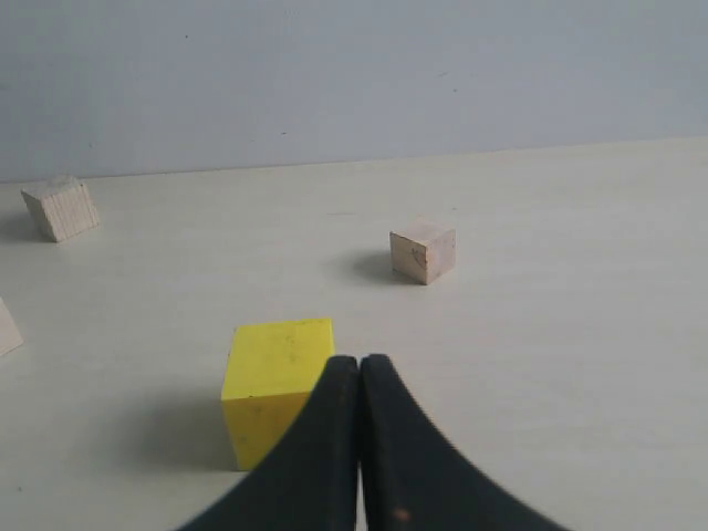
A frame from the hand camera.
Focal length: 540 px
How far does the camera sit from the yellow cube at (274, 383), in cm?
29.5 cm.
What depth would a depth sensor at the camera report for the tiny wood cube at (424, 251), in cm?
43.9 cm.
Need depth of the smaller pale wood cube at (60, 208) from the camera. Give it in cm.
56.8 cm.
What depth would a depth sensor at the camera report for the spot at pixel (241, 499), in cm?
6.6 cm.
Is the spot at pixel (120, 416) or is the spot at pixel (250, 122) the farther one from the camera?
The spot at pixel (250, 122).
depth from camera for the spot at pixel (667, 40)
Give it in cm.
60.0 cm.
Out of the spot at pixel (625, 111) and the spot at pixel (308, 291), which one is the farther away?
The spot at pixel (625, 111).
